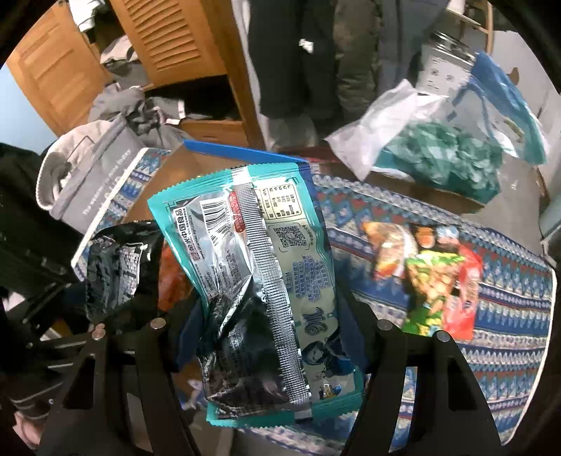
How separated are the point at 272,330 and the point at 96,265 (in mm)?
154

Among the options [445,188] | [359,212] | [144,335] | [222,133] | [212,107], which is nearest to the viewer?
[144,335]

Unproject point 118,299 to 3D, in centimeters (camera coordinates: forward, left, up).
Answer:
(12.5, 11.4, -5.4)

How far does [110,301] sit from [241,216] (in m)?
0.129

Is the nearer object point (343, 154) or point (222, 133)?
point (343, 154)

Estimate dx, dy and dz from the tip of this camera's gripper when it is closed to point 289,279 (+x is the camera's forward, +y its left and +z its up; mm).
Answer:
(-29, -7, 12)

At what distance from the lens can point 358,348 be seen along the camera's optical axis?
0.228ft

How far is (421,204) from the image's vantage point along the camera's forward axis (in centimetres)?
28.9

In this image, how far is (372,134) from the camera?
0.380 metres

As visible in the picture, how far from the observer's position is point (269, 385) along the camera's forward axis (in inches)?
3.02

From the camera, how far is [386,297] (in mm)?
258

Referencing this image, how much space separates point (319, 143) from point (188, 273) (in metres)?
0.784

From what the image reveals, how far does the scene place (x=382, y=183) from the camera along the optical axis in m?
0.427

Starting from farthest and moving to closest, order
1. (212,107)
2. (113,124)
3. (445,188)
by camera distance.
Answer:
(212,107) > (113,124) > (445,188)

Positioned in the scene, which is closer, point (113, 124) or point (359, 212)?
point (359, 212)

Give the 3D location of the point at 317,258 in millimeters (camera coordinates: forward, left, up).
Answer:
(106, -23, -16)

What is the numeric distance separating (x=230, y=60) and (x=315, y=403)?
755 millimetres

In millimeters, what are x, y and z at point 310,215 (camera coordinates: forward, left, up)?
(116, -21, 6)

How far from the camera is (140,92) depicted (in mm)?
634

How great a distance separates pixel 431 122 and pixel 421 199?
0.185 meters

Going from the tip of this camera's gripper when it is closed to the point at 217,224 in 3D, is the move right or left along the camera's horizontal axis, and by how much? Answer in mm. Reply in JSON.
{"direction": "left", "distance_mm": 27}

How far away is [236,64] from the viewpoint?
53.9 cm

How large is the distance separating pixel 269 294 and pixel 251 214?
0.039 meters

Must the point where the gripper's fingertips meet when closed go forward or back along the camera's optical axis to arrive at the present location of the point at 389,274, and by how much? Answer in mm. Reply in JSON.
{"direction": "forward", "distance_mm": 114}

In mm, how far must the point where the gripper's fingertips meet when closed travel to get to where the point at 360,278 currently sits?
188

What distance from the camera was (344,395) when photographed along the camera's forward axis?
0.078m
